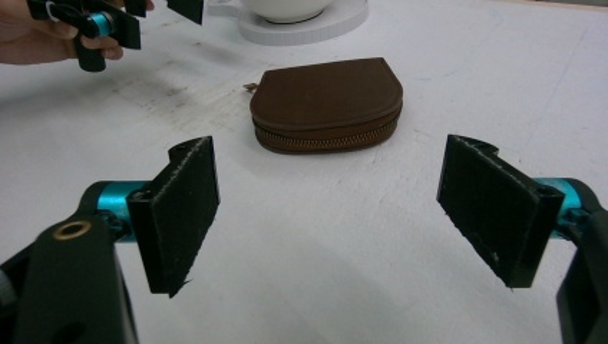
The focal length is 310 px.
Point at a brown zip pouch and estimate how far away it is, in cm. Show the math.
Location: (326, 106)
Edges: (252, 117), (402, 98)
Apparent span = √((402 − 252)² + (117 − 98)²) = 151 px
Real span ≈ 9.9 cm
Distance = focal length × real span ÷ apparent span = 310 × 9.9 ÷ 151 = 20.3 cm
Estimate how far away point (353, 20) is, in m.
0.353
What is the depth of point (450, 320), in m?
0.131
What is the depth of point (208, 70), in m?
0.331
